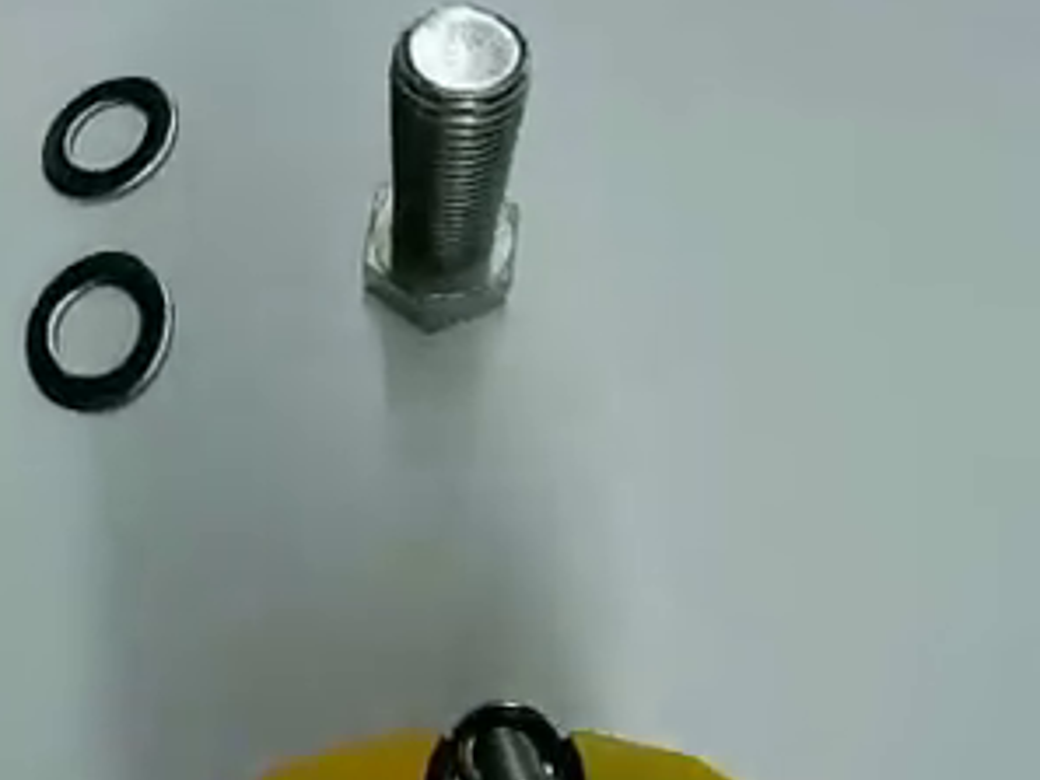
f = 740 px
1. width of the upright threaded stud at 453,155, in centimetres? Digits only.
1.8
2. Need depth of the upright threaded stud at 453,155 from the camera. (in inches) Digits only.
4.0
